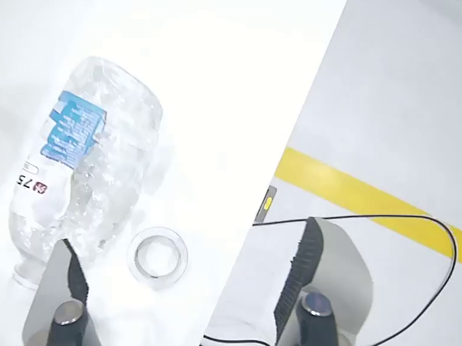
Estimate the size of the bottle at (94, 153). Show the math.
Actual size ≈ 16.3 cm
Edges: (28, 285), (133, 77)
Apparent size = √((133 - 28)² + (285 - 77)²) = 233 px
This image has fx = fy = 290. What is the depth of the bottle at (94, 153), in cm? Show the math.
Depth = focal length × actual size / apparent size = 290 × 16.3 / 233 = 20.3 cm
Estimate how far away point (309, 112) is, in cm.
87.1
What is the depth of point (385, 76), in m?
0.909
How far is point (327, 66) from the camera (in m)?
0.891
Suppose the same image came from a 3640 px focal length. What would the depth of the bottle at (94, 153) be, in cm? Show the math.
Depth = focal length × actual size / apparent size = 3640 × 16.3 / 233 = 254.6 cm
